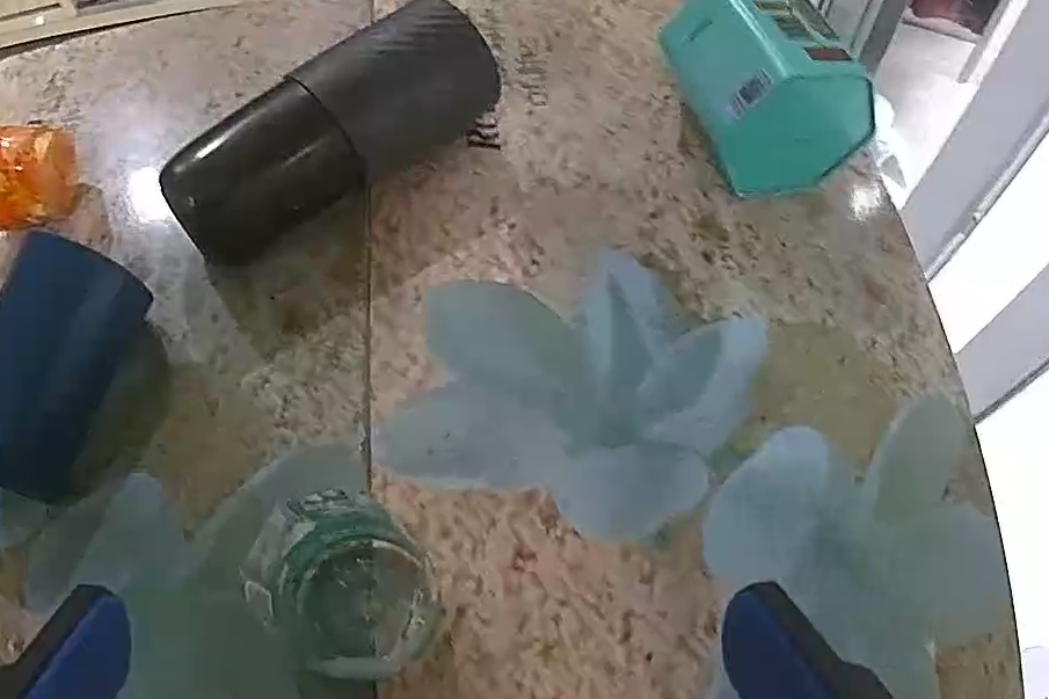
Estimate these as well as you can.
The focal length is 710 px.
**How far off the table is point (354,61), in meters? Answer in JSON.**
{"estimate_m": 0.075}

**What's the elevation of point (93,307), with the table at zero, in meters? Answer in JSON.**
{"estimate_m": 0.056}

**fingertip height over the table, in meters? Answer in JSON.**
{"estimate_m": 0.171}

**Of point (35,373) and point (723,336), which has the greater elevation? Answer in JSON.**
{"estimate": "point (35,373)"}

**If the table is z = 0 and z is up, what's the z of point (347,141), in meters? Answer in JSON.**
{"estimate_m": 0.057}

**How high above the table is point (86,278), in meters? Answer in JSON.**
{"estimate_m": 0.065}

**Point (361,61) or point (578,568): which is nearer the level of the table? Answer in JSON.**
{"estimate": "point (578,568)"}

